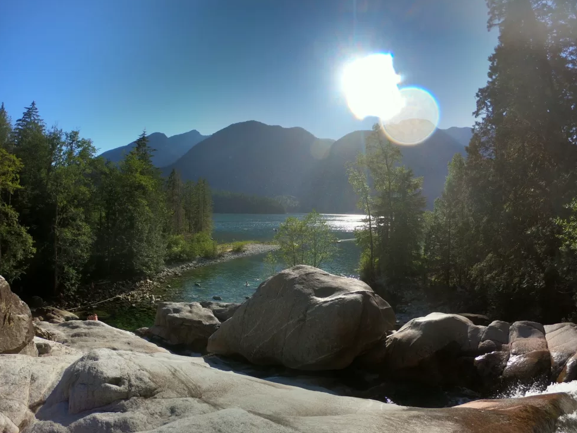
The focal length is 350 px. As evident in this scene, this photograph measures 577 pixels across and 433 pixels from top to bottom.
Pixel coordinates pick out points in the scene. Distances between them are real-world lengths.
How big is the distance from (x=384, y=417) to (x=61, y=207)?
34477 mm

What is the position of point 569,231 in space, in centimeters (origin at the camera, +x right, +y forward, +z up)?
(1279, 1622, -70)

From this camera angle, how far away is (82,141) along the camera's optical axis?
34359 mm

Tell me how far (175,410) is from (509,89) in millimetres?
24223

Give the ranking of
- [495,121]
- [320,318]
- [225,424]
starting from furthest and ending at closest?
[495,121]
[320,318]
[225,424]

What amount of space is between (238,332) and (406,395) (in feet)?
23.3

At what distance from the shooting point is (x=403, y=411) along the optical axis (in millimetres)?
7707

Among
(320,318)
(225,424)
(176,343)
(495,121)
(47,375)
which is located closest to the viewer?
(225,424)

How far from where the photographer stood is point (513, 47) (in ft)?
68.2

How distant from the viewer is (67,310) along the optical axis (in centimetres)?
2912

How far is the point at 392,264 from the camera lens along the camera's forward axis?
1372 inches

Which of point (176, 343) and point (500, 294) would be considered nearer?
point (176, 343)

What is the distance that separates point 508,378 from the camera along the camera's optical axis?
468 inches

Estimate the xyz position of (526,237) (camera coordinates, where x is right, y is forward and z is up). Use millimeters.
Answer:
(14015, 20973, -1260)

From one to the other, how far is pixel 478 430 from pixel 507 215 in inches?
740

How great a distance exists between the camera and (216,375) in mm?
8303

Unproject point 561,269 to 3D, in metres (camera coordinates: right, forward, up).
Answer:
(13.44, 17.51, -2.60)

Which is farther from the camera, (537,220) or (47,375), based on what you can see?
(537,220)

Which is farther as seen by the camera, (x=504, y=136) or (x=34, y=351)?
(x=504, y=136)

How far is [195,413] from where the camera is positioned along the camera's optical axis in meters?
6.33

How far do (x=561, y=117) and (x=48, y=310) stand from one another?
114ft

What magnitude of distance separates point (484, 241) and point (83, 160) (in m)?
35.7

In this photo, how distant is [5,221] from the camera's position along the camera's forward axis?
2695cm
